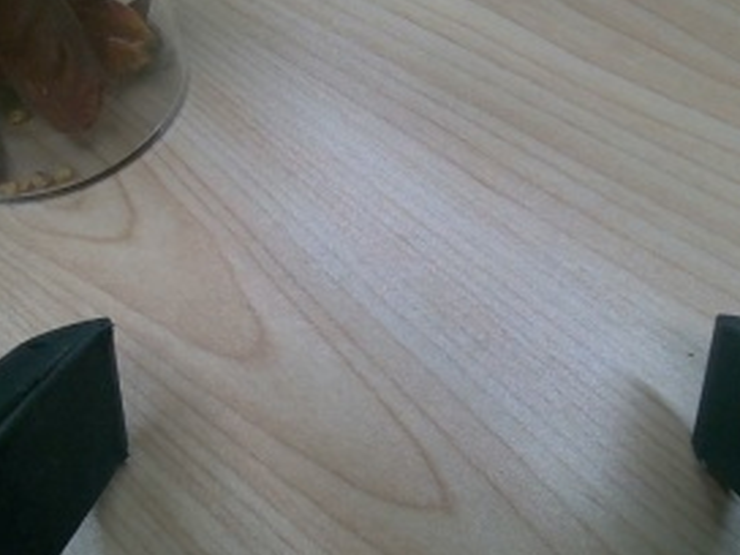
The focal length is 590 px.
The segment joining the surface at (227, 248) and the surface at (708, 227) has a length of 93 millimetres.
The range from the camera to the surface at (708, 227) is 117 millimetres.
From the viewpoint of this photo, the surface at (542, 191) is 120 millimetres away.
